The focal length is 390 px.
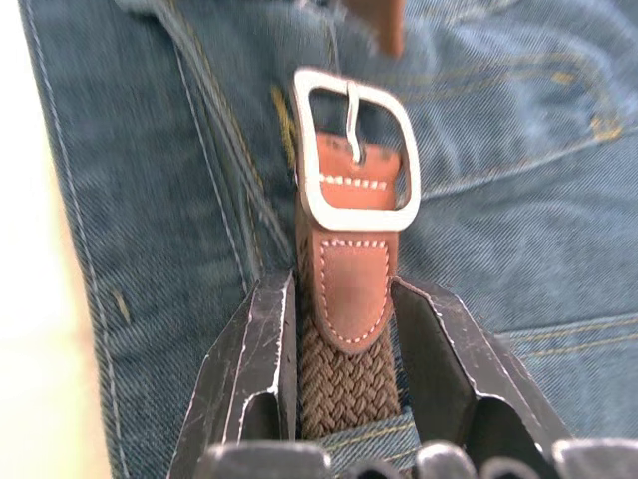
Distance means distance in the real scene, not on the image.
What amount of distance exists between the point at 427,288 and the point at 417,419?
2.7 centimetres

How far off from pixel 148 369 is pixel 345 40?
11.4 cm

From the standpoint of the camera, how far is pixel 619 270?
0.511 ft

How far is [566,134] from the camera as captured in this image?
0.162 m

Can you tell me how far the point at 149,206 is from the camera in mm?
106

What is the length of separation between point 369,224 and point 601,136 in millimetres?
131

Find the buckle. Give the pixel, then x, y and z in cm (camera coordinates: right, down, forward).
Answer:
[355, 150], at (1.0, -2.5, 11.1)

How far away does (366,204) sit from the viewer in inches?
4.33

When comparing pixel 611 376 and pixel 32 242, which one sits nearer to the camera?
pixel 32 242

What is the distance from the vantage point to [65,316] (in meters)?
0.095

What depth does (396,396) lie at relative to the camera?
0.334ft

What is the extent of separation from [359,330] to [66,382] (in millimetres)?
71

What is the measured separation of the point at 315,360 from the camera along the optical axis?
9.6cm

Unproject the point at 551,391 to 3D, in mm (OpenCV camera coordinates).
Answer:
(82, 54, 137)

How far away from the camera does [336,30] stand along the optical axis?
0.412 feet

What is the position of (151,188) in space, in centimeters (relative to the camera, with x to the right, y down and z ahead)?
(-4.6, -1.4, 10.7)

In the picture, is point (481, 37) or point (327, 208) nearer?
point (327, 208)

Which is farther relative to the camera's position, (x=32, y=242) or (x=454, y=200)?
(x=454, y=200)
